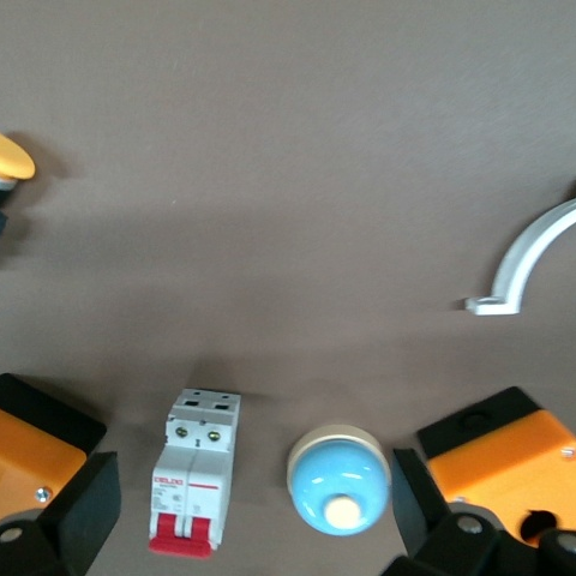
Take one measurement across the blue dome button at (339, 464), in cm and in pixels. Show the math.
Actual size ≈ 6.2 cm
Endpoints: (339, 425), (339, 535)
Apparent size = 535 − 425 = 110 px
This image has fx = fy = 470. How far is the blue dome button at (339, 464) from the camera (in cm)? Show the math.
Distance from the camera = focal length × actual size ÷ apparent size = 470 × 6.2 ÷ 110 = 26.5 cm
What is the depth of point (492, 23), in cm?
23.9
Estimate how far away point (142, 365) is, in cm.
28.8
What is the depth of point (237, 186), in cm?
26.2
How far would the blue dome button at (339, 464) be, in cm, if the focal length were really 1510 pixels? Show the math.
Distance from the camera = focal length × actual size ÷ apparent size = 1510 × 6.2 ÷ 110 = 85.1 cm
